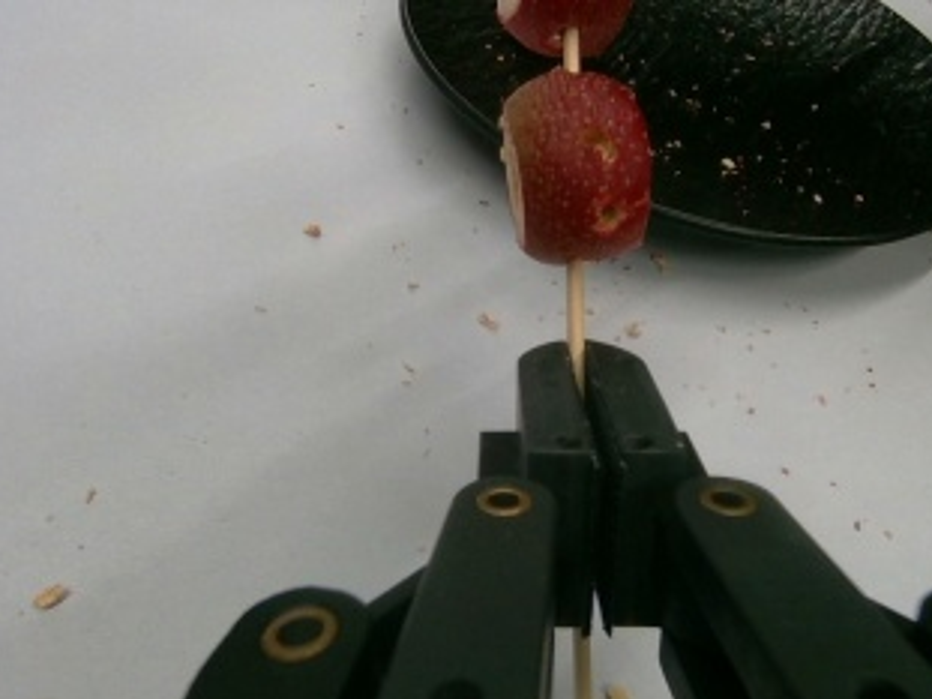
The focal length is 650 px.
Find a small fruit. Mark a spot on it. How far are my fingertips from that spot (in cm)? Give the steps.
Where the fingertips would meet: pixel (562, 403), depth ≈ 11.4 cm
Small fruit: pixel (573, 127), depth ≈ 9.2 cm
Ahead = object depth - fingertip depth = 9.2 - 11.4 = -2.2 cm
Right of the fingertips ≈ 0.0 cm
Down from the fingertips ≈ -4.0 cm
Straight-line distance = √(ahead² + right² + down²) = √((-2.2)² + 0.0² + (-4.0)²) = 4.6 cm
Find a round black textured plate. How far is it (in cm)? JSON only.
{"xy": [822, 142], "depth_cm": 22.4}
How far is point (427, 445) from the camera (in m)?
0.144
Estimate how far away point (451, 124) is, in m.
0.213
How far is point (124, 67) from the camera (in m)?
0.204
